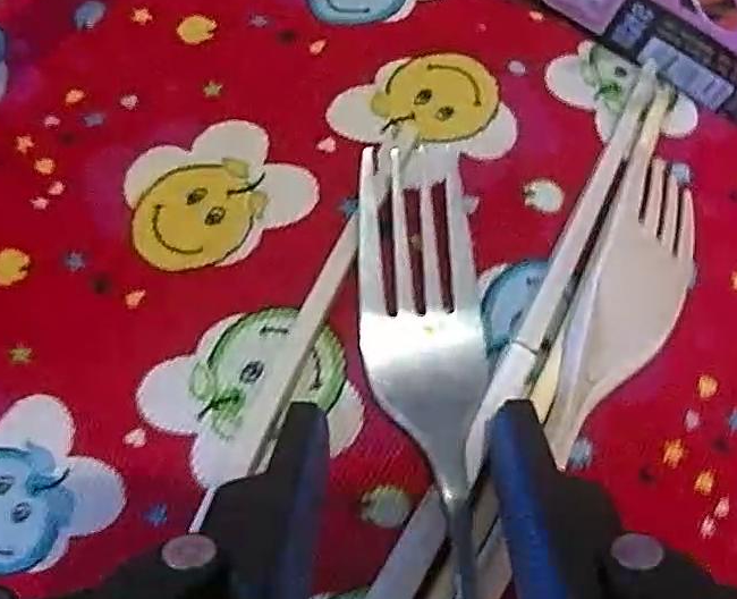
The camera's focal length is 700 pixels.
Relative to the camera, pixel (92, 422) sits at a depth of 13.0 centimetres.
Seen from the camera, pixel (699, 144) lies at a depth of 15.9 centimetres.
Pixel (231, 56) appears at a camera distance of 16.0 centimetres.
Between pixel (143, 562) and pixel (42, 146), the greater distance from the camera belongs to pixel (42, 146).
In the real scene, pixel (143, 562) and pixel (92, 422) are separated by 5.9 centimetres, point to point.
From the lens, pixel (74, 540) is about 12.2 centimetres away.
